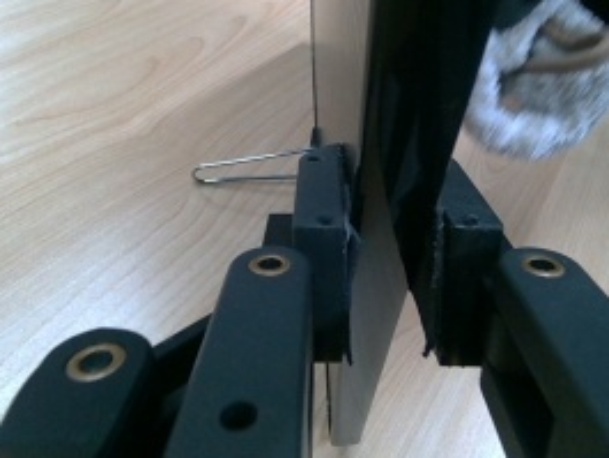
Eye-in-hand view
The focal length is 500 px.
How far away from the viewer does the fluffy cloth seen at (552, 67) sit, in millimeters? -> 209
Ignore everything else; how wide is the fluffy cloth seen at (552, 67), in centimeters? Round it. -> 7
